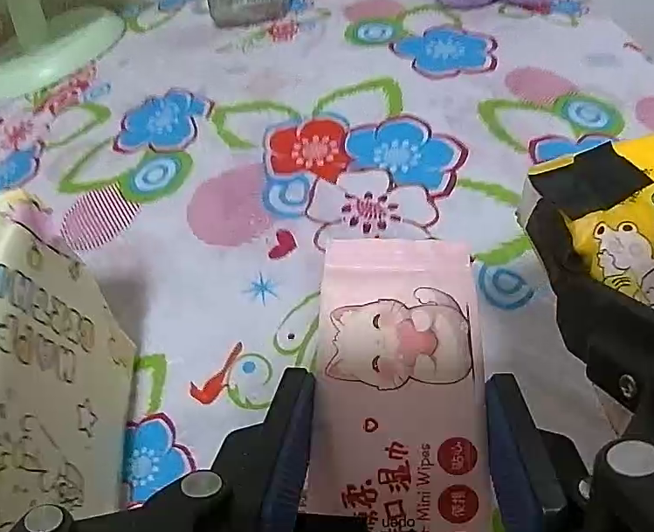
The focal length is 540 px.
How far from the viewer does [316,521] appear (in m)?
0.10

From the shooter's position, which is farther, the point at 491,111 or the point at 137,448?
the point at 491,111

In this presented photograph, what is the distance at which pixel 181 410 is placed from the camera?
0.690 ft

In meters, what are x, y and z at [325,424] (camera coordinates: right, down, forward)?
(-0.001, 0.035, 0.115)

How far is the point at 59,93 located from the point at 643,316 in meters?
0.48

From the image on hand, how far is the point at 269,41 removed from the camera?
1.403 ft

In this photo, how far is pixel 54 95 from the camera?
16.72 inches

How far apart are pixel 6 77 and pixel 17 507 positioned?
47.3 centimetres

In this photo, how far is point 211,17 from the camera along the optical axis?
460mm

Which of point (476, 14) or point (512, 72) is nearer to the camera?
point (512, 72)

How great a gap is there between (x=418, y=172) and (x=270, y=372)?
140 mm

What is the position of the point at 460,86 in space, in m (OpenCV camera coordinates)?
(0.090, -0.123, 0.346)

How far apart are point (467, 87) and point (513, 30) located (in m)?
0.12

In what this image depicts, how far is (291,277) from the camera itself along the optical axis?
0.821 ft

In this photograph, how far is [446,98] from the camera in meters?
0.34

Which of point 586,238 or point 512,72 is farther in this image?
point 512,72

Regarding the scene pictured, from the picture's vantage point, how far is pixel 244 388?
0.21 metres

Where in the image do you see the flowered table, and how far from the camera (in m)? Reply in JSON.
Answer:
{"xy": [213, 158], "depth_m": 0.321}
